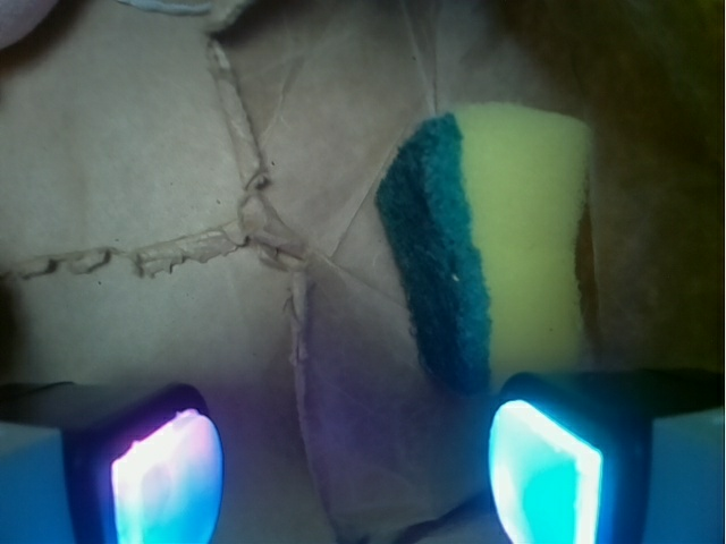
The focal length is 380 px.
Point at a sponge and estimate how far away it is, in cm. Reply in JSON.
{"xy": [480, 198], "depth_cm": 6.2}
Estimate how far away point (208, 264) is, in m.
0.08
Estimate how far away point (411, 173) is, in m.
0.07
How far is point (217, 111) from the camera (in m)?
0.08
